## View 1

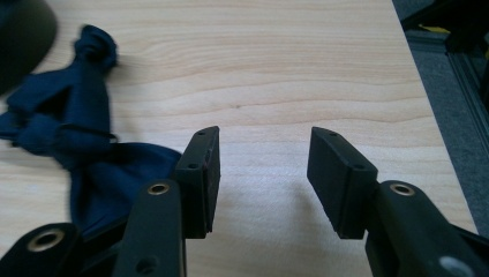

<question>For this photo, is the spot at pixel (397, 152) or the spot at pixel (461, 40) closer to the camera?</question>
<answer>The spot at pixel (397, 152).</answer>
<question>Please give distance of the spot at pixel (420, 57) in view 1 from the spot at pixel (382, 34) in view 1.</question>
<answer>About 128.9 cm.</answer>
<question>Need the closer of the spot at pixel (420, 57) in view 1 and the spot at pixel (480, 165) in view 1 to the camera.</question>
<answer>The spot at pixel (480, 165) in view 1.</answer>
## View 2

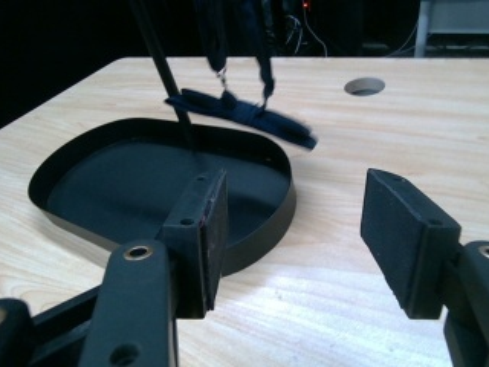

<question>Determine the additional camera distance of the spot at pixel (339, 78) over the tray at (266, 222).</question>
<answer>About 20.0 cm.</answer>
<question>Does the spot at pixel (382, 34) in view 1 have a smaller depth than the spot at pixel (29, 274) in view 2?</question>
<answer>Yep.</answer>
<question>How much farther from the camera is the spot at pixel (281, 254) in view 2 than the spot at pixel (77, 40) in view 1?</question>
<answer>11.7 cm.</answer>
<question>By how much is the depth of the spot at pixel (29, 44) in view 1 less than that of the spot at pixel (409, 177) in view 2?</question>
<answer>11.3 cm.</answer>
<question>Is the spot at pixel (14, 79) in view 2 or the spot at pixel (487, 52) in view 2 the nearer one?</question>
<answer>The spot at pixel (14, 79) in view 2.</answer>
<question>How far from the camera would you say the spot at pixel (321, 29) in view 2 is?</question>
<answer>About 180.5 cm.</answer>
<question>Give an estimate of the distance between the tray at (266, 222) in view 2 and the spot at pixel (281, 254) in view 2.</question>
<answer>About 3.2 cm.</answer>
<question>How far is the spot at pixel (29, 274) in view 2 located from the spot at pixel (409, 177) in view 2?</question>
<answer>About 33.8 cm.</answer>
